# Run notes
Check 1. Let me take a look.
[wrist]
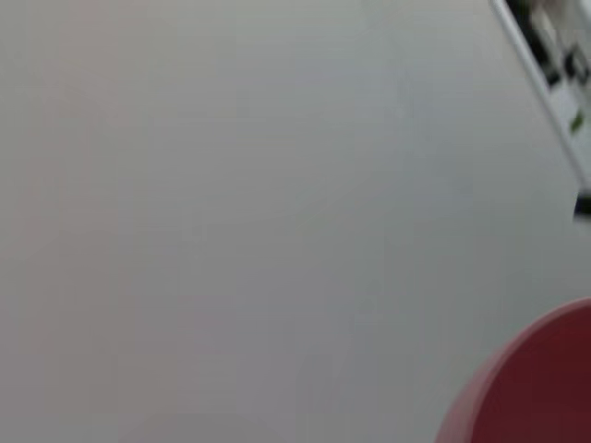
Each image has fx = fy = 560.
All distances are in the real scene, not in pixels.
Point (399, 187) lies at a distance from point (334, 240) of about 16.6 cm.
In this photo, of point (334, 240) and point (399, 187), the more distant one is point (399, 187).
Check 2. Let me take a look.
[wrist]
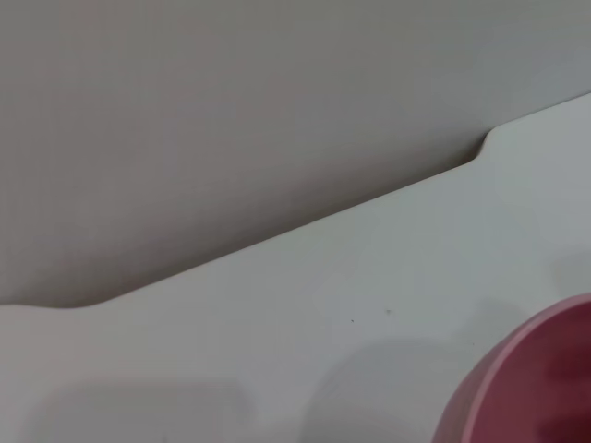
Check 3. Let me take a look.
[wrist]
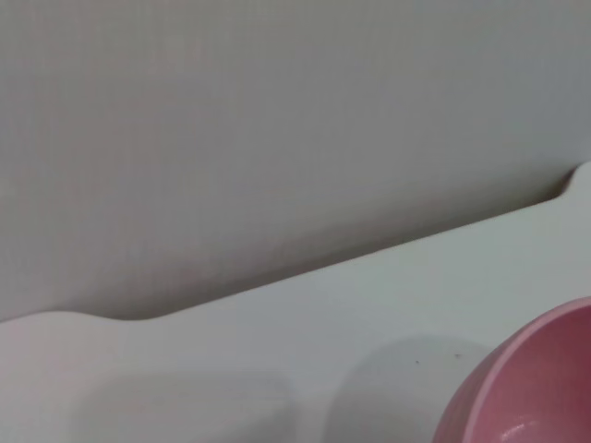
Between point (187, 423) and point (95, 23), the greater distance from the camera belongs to point (187, 423).
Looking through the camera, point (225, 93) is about 24.6 cm away.
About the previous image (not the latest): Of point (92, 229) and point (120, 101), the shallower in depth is point (120, 101).
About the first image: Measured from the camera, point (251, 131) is 60.5 cm away.
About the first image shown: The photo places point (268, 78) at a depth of 65.9 cm.
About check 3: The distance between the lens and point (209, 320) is 31.6 cm.
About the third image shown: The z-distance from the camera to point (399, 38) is 26.6 cm.
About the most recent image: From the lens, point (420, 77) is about 29.2 cm away.
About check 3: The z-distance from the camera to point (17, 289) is 28.2 cm.
